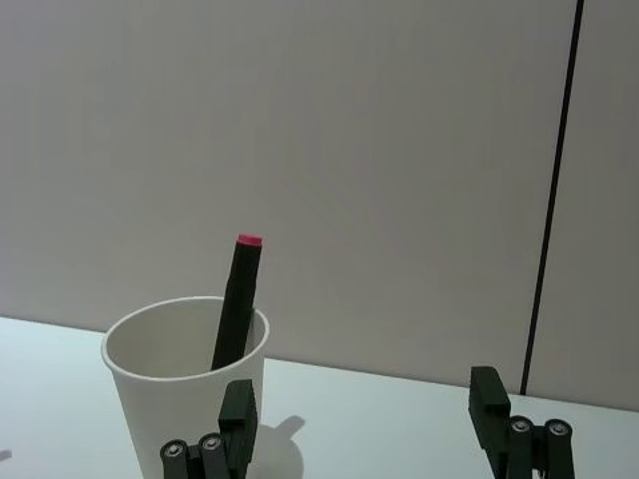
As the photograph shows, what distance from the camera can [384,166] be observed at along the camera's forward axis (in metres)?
0.39

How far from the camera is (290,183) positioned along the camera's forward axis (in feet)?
1.36

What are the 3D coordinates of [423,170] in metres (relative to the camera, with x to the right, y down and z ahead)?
(0.076, -0.051, 0.381)

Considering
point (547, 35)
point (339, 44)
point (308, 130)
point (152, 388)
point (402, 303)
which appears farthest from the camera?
point (402, 303)

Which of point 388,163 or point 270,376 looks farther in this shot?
point 270,376

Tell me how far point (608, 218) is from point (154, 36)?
359mm

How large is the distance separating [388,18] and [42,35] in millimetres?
279

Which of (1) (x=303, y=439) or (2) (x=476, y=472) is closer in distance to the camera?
(2) (x=476, y=472)

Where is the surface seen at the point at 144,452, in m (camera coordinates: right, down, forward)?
(-0.092, 0.113, 0.283)

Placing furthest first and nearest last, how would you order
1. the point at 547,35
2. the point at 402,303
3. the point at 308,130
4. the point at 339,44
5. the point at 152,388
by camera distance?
the point at 402,303, the point at 308,130, the point at 339,44, the point at 547,35, the point at 152,388

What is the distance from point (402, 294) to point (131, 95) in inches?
10.58

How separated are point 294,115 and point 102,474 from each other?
28.1 cm

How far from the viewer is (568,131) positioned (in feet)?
1.13

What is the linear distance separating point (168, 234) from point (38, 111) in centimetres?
15.0

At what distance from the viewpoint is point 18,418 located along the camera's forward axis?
0.41 metres

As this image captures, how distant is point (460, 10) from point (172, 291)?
13.22 inches

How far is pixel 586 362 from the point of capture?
1.311 ft

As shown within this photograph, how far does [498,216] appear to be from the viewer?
37.8 cm

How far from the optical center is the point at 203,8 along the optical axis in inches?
15.08

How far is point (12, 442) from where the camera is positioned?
38.4 centimetres

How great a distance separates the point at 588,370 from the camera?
0.40 metres

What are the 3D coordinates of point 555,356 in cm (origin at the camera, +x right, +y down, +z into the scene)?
(18.7, 9.3, 40.5)

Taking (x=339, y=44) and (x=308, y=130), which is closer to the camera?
(x=339, y=44)
